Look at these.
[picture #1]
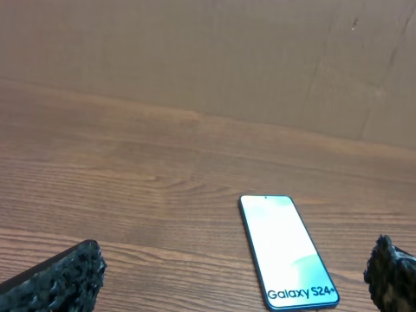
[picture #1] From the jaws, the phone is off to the right as seen in the photo.
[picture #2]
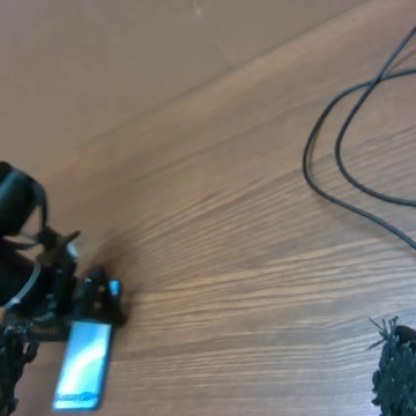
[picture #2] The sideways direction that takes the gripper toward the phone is left.
